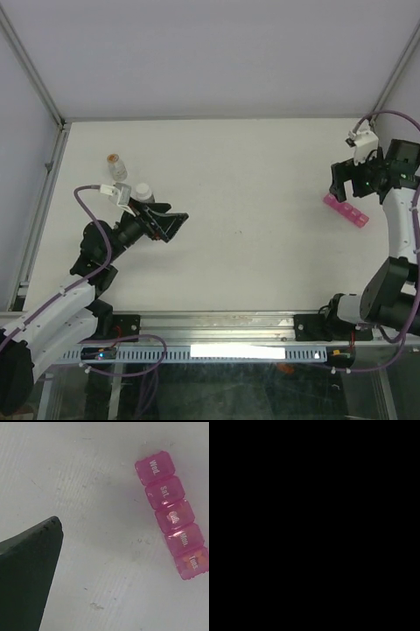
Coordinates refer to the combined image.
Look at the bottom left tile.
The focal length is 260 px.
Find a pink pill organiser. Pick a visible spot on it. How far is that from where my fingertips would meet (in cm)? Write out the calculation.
Where the fingertips would meet: at (138, 522), depth: about 14.9 cm
Pink pill organiser: at (173, 524), depth: about 28.1 cm
Forward = object depth - fingertip depth = 28.1 - 14.9 = 13.2 cm
Right of the fingertips: about 3.7 cm
Down from the fingertips: about 1.8 cm
Straight-line distance = sqrt(forward^2 + right^2 + down^2) = sqrt(13.2^2 + 3.7^2 + 1.8^2) = 13.8 cm
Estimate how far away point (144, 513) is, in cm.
30.2
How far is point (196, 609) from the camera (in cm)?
30.9
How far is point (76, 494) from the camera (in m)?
0.297
